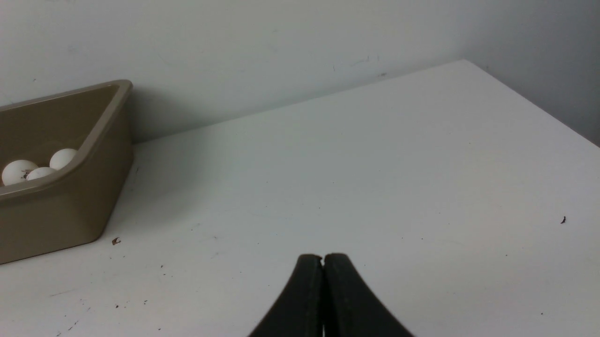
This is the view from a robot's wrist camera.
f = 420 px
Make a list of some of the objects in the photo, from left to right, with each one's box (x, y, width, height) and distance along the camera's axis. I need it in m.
- brown plastic bin: [0, 80, 133, 184], 0.369 m
- white ball: [2, 160, 36, 26], 0.497 m
- white ball: [26, 167, 30, 14], 0.472 m
- white ball: [49, 148, 28, 22], 0.495 m

